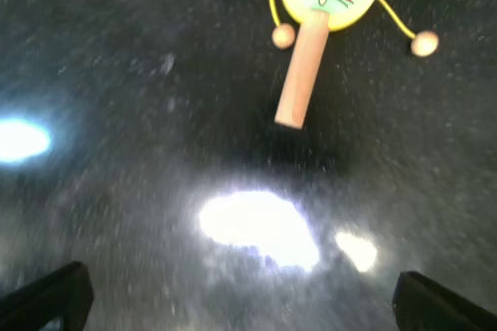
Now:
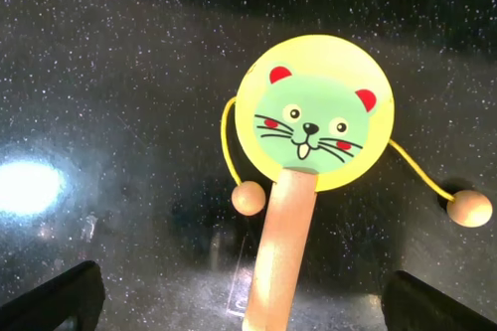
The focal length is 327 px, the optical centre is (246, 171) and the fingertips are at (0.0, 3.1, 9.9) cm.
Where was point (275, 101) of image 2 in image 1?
out of view
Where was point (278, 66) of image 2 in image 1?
out of view
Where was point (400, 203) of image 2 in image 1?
[381, 46]
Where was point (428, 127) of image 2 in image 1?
out of view
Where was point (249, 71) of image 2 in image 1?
out of view
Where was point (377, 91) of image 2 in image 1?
out of view
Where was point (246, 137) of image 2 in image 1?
out of view
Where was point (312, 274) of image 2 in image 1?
[321, 97]
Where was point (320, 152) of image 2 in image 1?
[333, 0]
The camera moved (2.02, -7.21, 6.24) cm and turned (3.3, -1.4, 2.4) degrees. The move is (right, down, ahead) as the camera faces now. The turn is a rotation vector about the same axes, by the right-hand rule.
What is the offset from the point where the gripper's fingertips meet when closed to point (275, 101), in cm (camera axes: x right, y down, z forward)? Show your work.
In image 1: out of view, so can't triangulate
Depth by eye: about 10.5 cm
Right of the camera = (x - centre x) * depth / focal length = (275 - 246) * 10.5 / 327 = 0.9 cm
Down from the camera = (y - centre y) * depth / focal length = (101 - 171) * 10.5 / 327 = -2.2 cm
From the fingertips = (right, down, depth) - fingertips = (0.9, -2.2, 10.5) - (0.0, 3.1, 9.9) = (0.9, -5.3, 0.6) cm
If I closed now, would that point be between the fingertips? no
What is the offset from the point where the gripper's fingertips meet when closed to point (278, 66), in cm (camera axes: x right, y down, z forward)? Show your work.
In image 1: out of view, so can't triangulate
Depth by eye: about 10.4 cm
Right of the camera = (x - centre x) * depth / focal length = (278 - 246) * 10.4 / 327 = 1.0 cm
Down from the camera = (y - centre y) * depth / focal length = (66 - 171) * 10.4 / 327 = -3.3 cm
From the fingertips = (right, down, depth) - fingertips = (1.0, -3.3, 10.4) - (0.0, 3.1, 9.9) = (1.0, -6.4, 0.5) cm
If I closed now, would that point be between the fingertips? no
